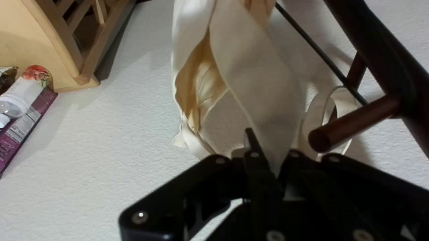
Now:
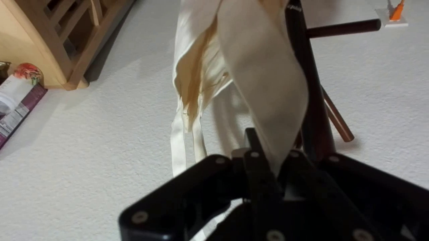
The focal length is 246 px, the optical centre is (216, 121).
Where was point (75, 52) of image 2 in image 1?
[84, 49]
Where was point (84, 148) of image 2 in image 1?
[104, 142]
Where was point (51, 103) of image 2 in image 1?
[63, 105]
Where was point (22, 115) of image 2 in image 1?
[34, 120]
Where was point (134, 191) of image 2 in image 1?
[166, 176]
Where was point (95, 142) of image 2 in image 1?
[115, 134]
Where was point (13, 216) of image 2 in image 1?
[36, 219]
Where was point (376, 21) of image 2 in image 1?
out of view
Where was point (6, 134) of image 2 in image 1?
[19, 139]
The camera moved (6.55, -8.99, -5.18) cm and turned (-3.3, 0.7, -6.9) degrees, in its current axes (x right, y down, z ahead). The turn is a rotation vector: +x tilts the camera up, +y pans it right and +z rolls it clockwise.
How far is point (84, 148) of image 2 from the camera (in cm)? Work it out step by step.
In image 1: (104, 142)
Lens distortion: small
Without the rotation = (104, 142) rotated by (3.3, -0.7, 6.9) degrees = (100, 114)
Shift in y = 114 - 148 = -34 px
Pixels from centre = 114 - 121 = -7 px
Depth = (focal length * move down - pixels from centre * move ahead) / shift = (246 * (-8.99) - (-7) * (-5.18)) / (-34) = (-2211.54 - 36.26) / (-34) = -2247.8 / (-34) = 66.1 cm
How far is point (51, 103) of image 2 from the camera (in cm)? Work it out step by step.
In image 1: (63, 105)
Lens distortion: small
Without the rotation = (63, 105) rotated by (3.3, -0.7, 6.9) degrees = (62, 72)
Shift in y = 72 - 103 = -31 px
Pixels from centre = 72 - 121 = -49 px
Depth = (focal length * move down - pixels from centre * move ahead) / shift = (246 * (-8.99) - (-49) * (-5.18)) / (-31) = (-2211.54 - 253.82) / (-31) = -2465.36 / (-31) = 79.5 cm
